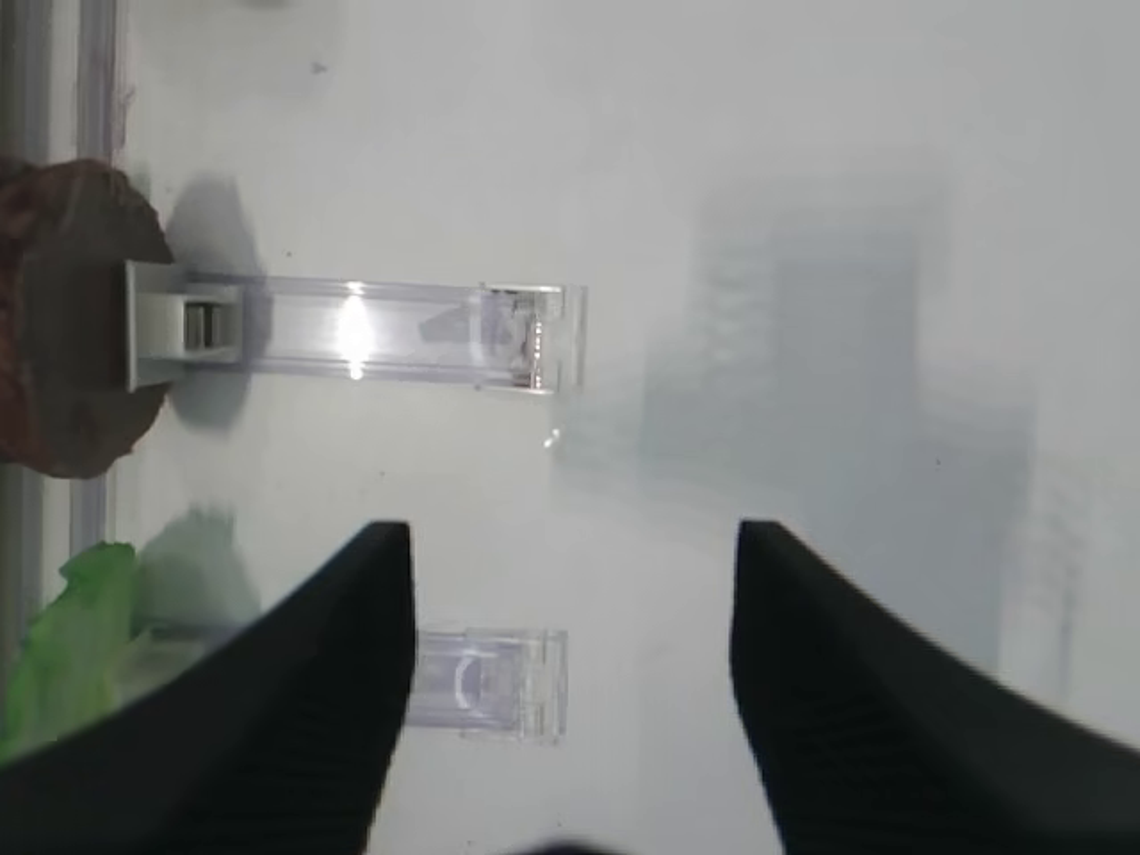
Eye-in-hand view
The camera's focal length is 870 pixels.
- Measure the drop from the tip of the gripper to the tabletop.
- 18.9 cm
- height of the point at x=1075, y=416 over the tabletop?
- 0.0 cm
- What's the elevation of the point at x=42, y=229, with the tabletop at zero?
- 8.3 cm
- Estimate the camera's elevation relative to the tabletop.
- 30.8 cm
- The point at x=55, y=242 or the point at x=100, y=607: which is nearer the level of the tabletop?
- the point at x=100, y=607
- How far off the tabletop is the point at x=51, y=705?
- 7.8 cm
